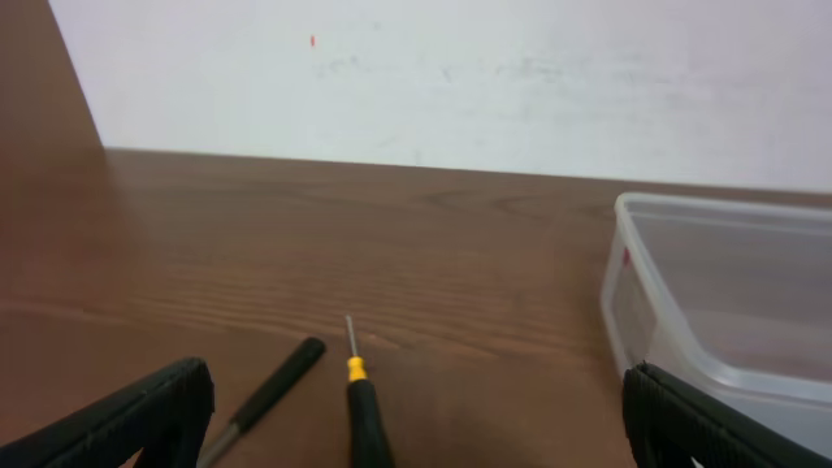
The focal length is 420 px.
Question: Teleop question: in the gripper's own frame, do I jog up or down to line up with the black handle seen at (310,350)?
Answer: Move the gripper down.

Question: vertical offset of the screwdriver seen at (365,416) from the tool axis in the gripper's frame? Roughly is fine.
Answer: Move 6 in down.

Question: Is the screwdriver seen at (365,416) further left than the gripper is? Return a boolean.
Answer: True

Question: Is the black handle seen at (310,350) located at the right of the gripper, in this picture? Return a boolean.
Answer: False

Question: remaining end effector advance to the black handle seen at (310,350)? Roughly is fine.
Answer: Something like 7 in.

